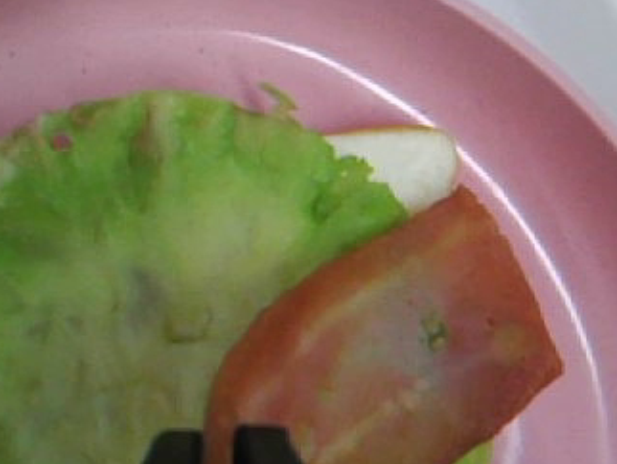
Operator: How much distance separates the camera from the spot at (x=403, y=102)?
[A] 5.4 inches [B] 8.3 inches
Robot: B
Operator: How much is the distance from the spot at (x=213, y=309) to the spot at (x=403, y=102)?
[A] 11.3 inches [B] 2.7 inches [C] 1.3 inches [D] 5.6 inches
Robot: B
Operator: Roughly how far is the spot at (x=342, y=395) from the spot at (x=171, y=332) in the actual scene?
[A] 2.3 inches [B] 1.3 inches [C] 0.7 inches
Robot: B
